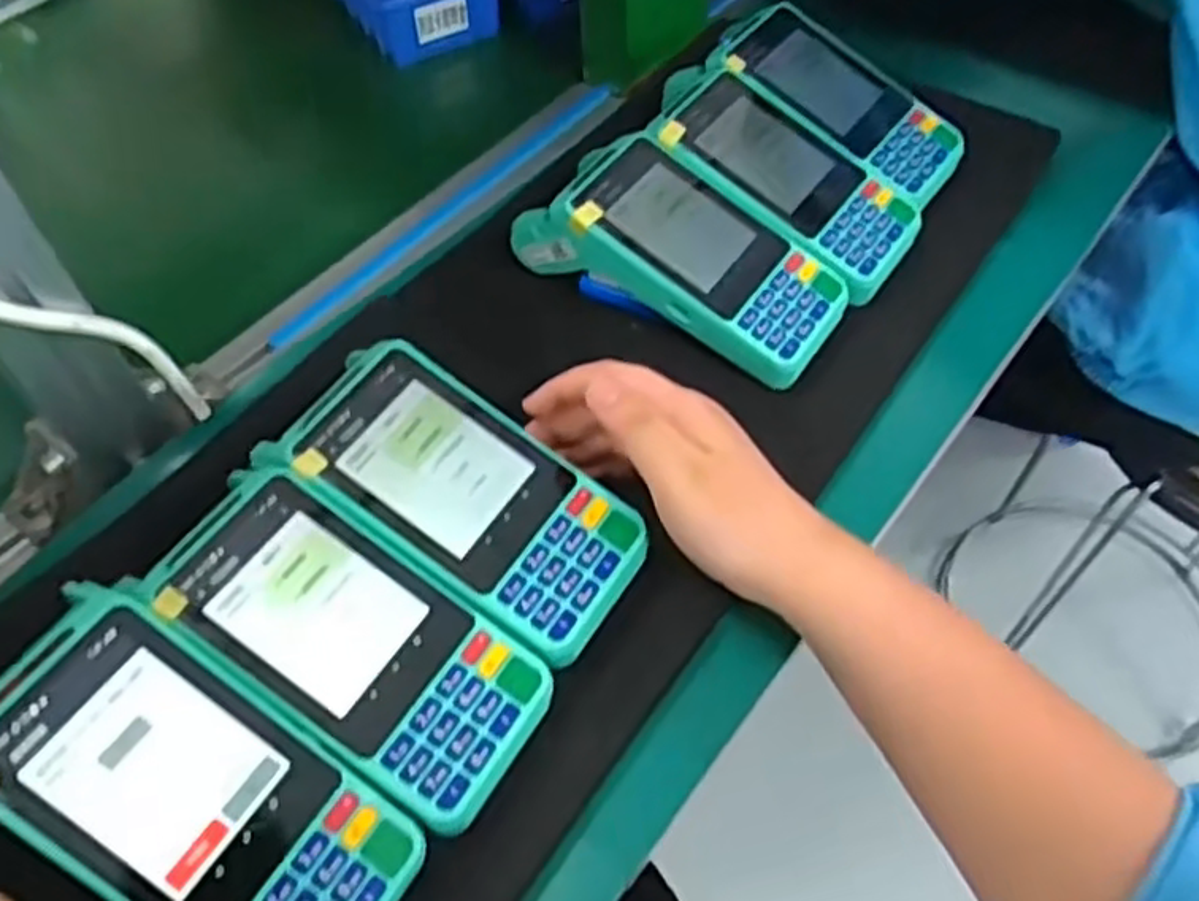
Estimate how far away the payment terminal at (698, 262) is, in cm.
49.8
